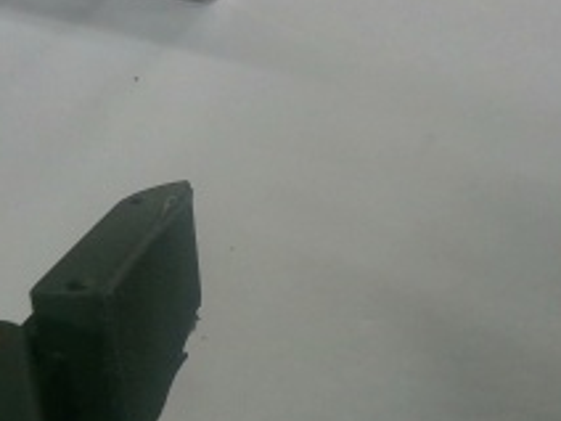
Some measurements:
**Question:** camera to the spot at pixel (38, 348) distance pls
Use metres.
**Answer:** 0.073 m

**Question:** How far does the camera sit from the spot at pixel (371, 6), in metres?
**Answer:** 0.198 m

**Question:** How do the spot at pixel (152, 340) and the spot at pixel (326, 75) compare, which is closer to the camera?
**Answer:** The spot at pixel (152, 340)

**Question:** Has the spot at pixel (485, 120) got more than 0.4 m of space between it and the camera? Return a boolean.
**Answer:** False

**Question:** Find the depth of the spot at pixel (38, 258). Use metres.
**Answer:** 0.170 m

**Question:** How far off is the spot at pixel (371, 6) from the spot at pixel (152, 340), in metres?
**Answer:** 0.154 m

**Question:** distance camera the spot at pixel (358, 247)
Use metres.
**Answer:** 0.151 m

